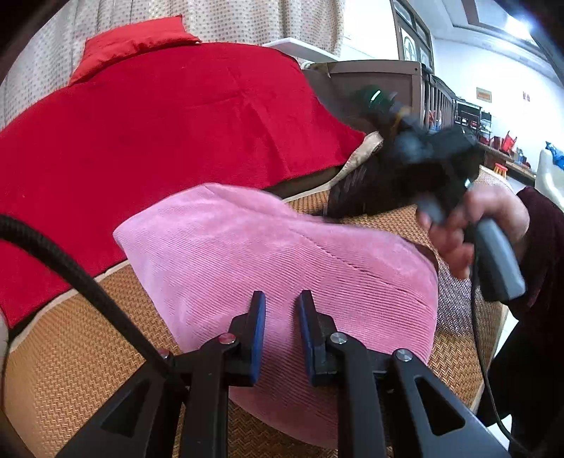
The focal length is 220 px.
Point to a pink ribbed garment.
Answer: (282, 264)
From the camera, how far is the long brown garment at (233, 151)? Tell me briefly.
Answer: I can't spot any long brown garment.
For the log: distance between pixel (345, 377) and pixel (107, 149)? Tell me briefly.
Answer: The Euclidean distance from pixel (345, 377) to pixel (107, 149) measures 516 mm.
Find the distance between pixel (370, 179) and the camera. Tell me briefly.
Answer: Pixel (370, 179) is at a depth of 108 mm.
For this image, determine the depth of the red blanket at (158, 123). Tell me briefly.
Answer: The estimated depth of the red blanket at (158, 123) from the camera is 367 mm.
